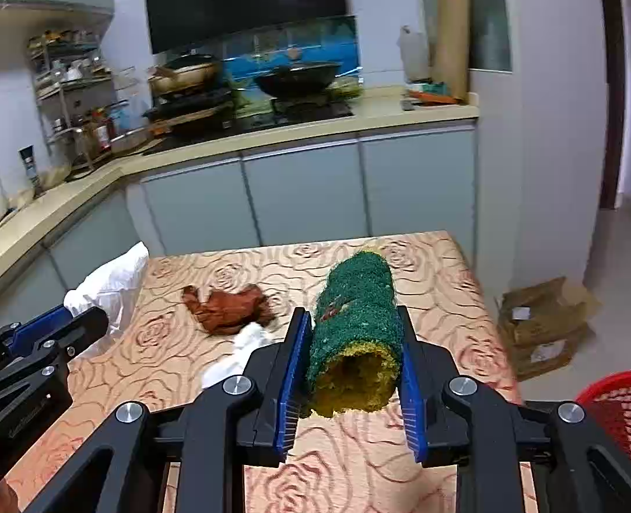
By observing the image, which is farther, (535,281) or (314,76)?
(314,76)

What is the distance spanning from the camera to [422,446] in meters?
0.065

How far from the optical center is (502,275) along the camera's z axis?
1018 mm

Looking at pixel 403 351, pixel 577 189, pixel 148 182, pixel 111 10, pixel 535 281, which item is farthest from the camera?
pixel 111 10

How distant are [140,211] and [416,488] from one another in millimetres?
1177

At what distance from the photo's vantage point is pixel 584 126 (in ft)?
2.351

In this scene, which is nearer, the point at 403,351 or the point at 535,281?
the point at 403,351

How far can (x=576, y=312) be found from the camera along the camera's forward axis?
0.858 m

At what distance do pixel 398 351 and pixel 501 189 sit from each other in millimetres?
1003

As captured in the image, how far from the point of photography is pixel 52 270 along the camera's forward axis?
2.311 ft

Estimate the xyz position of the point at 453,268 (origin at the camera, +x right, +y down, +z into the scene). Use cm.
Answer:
(18.4, 1.7, 45.8)

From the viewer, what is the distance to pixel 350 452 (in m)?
0.264

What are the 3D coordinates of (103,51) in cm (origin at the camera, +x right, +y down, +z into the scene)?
(-104.1, -93.7, 128.2)

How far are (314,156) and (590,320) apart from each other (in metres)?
1.196

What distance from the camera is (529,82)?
67.6cm

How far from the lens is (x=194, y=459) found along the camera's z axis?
2.29 inches

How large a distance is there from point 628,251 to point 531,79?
1340 mm
